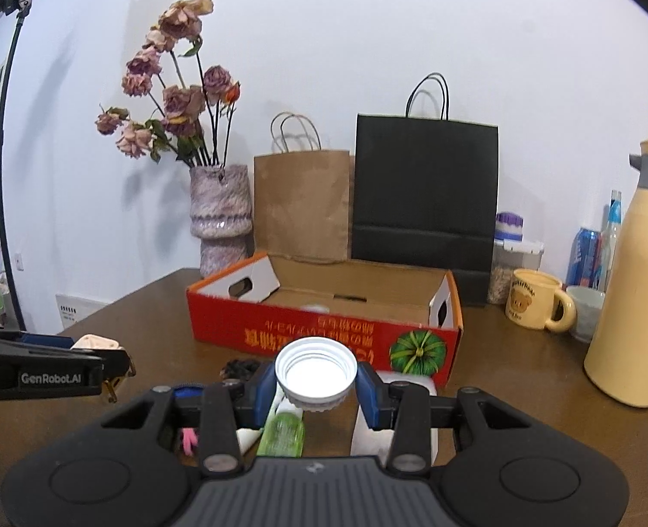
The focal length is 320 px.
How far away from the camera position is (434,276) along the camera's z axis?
1.647ft

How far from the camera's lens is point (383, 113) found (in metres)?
0.602

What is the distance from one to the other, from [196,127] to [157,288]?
33.4 cm

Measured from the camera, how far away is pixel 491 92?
536 mm

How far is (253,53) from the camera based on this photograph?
2.028ft

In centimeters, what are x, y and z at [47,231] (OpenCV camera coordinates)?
(-108.4, -15.8, 91.0)

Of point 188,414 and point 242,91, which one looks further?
point 242,91

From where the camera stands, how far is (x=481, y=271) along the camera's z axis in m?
0.520

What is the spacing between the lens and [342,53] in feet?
1.910

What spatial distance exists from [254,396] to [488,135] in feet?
1.803

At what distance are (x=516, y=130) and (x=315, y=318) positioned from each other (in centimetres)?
57.8

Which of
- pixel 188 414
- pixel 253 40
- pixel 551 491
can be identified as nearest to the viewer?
pixel 551 491

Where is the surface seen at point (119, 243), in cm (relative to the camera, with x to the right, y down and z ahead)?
(-62.0, -7.5, 83.3)

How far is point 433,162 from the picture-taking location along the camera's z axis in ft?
1.656

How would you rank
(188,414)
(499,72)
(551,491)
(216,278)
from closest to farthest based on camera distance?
(551,491) < (188,414) < (216,278) < (499,72)

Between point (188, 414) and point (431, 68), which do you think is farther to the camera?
point (431, 68)

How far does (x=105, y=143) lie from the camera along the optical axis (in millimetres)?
760

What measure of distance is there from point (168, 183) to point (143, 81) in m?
0.296

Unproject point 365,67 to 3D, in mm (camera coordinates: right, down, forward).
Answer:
(88, -416, 581)

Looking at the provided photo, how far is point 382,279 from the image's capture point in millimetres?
532

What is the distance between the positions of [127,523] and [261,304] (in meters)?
0.318

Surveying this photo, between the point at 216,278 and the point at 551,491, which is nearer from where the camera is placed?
the point at 551,491

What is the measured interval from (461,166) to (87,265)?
3.725 ft
